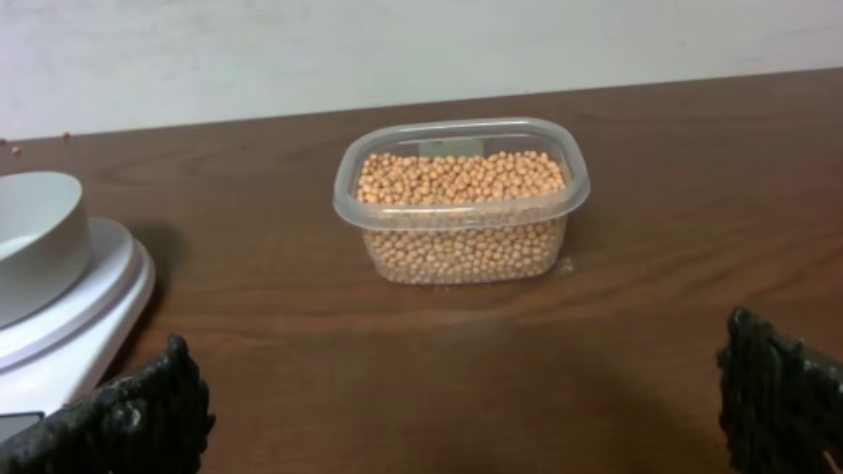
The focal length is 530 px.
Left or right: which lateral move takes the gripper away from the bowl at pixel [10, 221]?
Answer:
right
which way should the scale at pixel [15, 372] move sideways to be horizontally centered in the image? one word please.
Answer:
right
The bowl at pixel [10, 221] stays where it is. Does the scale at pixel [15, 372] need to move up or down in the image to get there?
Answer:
up
